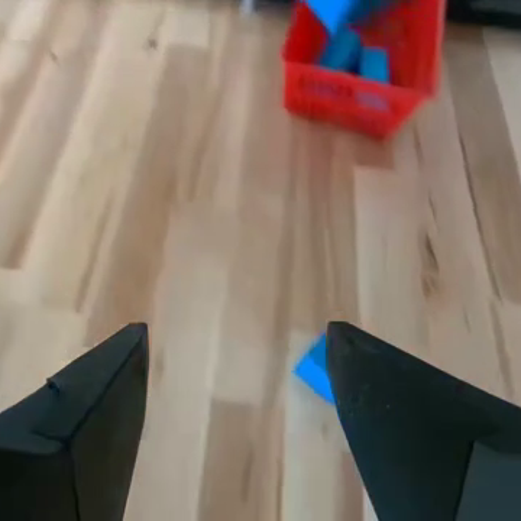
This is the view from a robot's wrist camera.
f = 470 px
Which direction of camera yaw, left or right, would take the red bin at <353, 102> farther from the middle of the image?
left

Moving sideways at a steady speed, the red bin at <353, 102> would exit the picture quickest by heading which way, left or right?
right

